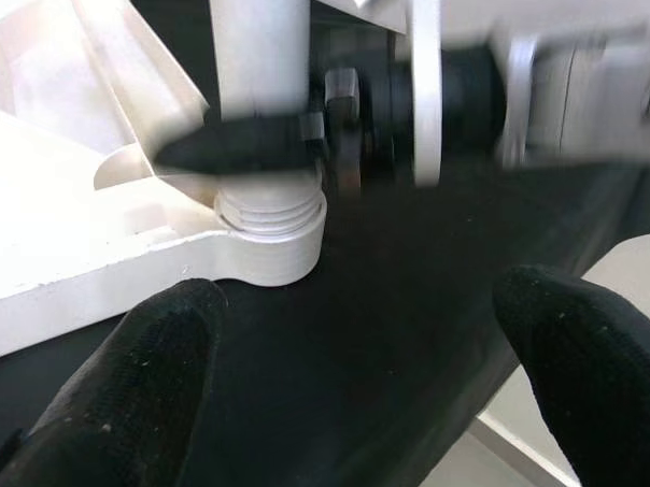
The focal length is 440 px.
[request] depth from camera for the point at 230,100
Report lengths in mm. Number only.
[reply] 183
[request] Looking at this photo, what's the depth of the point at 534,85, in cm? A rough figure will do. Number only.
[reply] 16
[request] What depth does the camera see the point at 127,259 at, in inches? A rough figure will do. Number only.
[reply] 8
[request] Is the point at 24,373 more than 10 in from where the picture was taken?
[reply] no
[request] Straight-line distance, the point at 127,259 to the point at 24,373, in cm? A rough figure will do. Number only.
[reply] 7
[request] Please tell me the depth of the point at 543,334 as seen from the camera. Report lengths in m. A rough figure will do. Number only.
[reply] 0.08
